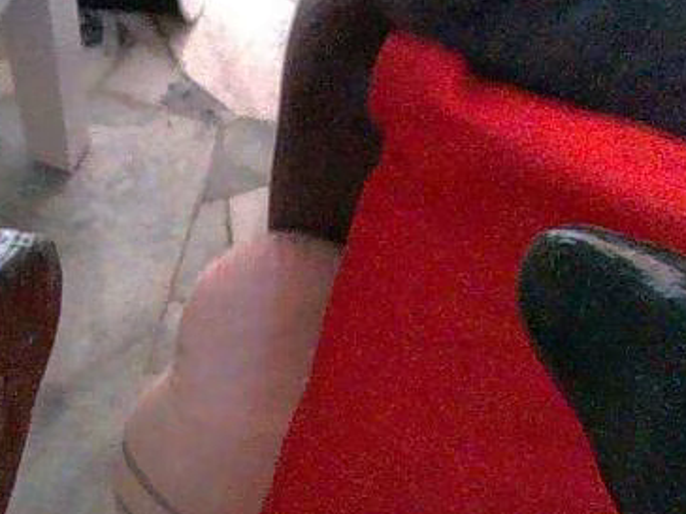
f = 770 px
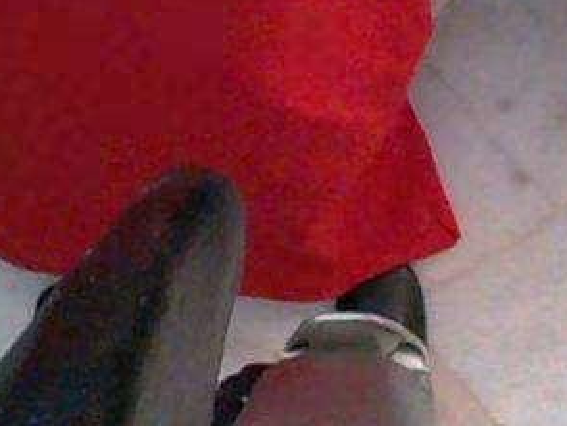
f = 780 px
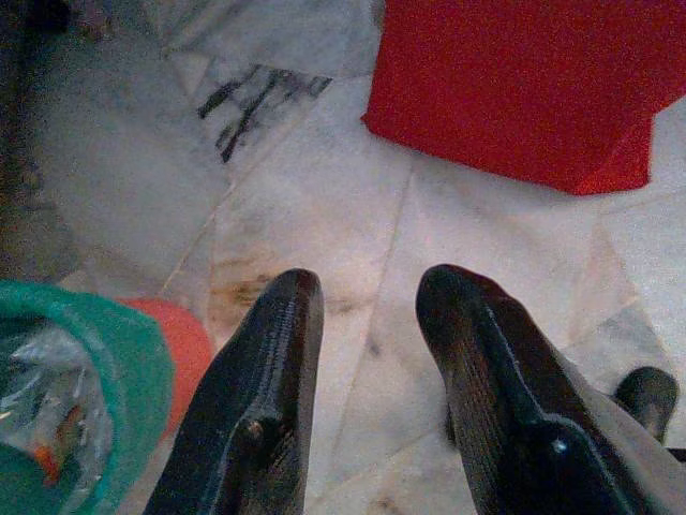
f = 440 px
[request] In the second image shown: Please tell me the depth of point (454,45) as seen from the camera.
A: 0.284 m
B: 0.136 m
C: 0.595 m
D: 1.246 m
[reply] C: 0.595 m
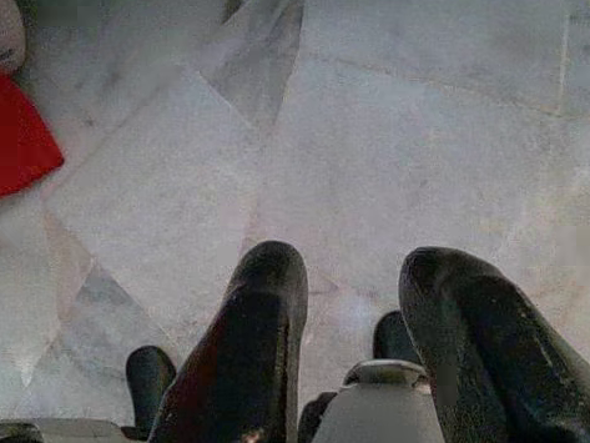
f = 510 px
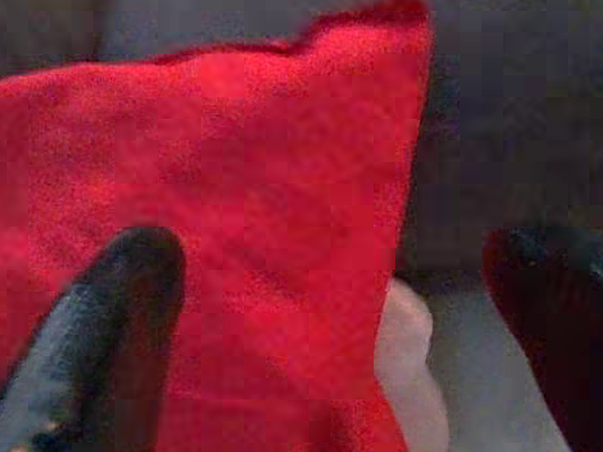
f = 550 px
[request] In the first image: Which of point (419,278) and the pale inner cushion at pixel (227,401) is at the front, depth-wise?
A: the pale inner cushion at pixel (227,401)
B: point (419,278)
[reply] B: point (419,278)
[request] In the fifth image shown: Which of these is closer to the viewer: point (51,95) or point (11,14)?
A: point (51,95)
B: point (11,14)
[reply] A: point (51,95)
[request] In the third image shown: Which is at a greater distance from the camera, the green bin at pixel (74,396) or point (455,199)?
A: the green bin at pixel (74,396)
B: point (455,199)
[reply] B: point (455,199)
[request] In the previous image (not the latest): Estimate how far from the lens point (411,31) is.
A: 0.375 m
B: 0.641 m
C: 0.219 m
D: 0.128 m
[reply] B: 0.641 m
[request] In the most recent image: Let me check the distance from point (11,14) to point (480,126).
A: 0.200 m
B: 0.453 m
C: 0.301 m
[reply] A: 0.200 m
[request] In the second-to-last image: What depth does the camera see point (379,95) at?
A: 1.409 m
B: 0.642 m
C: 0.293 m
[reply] B: 0.642 m
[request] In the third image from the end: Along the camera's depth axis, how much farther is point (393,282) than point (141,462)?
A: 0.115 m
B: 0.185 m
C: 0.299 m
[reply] B: 0.185 m
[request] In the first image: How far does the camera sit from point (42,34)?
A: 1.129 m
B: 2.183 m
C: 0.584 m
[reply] C: 0.584 m
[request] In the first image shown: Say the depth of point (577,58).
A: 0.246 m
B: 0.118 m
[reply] A: 0.246 m
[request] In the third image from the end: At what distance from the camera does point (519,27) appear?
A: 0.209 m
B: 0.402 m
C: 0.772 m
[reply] B: 0.402 m
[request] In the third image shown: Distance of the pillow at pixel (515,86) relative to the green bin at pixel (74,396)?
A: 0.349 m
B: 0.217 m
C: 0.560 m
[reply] C: 0.560 m
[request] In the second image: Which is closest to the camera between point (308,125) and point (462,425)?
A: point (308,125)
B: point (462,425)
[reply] A: point (308,125)
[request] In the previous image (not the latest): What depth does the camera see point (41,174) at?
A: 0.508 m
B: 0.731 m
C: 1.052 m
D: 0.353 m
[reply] B: 0.731 m
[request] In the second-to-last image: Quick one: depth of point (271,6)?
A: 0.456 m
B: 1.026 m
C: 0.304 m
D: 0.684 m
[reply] D: 0.684 m
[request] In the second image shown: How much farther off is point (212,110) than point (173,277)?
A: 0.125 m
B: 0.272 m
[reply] B: 0.272 m
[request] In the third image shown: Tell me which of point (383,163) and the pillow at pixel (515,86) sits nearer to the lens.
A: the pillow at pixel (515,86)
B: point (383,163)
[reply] A: the pillow at pixel (515,86)
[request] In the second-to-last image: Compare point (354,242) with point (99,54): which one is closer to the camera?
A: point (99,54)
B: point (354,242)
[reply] B: point (354,242)
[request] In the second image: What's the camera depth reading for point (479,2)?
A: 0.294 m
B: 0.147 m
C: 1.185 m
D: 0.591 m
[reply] D: 0.591 m
